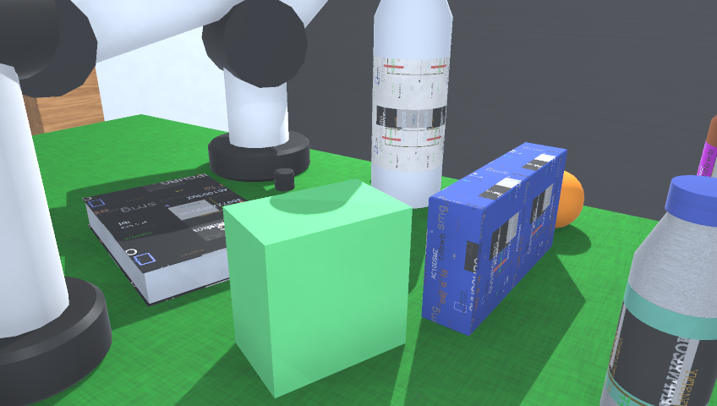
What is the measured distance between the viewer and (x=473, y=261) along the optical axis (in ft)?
1.051

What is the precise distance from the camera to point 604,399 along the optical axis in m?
0.275

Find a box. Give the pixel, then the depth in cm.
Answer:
(489, 233), 32.5 cm

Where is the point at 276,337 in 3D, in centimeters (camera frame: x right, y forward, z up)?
(-4.3, 27.4, -7.1)

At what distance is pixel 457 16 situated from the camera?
890 mm

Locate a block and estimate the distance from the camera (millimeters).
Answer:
[318,280], 277 millimeters

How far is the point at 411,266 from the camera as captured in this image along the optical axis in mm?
427

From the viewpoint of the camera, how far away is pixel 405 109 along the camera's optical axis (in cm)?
50.3

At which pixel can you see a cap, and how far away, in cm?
(284, 179), 58.0 cm

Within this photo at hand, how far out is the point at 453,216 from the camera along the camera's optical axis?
31.9cm

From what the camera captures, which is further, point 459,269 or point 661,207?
point 661,207

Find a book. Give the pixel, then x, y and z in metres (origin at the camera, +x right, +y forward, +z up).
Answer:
[166, 234], at (-0.153, 0.414, -0.025)

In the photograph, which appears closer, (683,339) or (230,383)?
(683,339)

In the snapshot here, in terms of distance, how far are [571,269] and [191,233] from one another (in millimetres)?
308

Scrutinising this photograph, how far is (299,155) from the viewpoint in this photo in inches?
24.76

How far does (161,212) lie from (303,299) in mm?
234

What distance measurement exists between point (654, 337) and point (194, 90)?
2695 mm

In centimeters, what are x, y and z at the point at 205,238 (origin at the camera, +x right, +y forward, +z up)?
(-12.0, 40.9, -2.7)

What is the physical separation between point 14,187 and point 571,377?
1.046 ft

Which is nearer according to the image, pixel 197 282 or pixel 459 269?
pixel 459 269

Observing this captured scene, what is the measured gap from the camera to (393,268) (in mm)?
305
